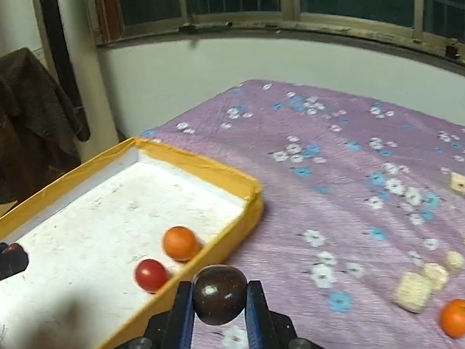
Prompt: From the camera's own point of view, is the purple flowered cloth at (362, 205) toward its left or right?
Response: right

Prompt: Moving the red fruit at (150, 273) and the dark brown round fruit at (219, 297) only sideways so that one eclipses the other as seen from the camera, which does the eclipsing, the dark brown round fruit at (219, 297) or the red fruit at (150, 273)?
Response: the dark brown round fruit

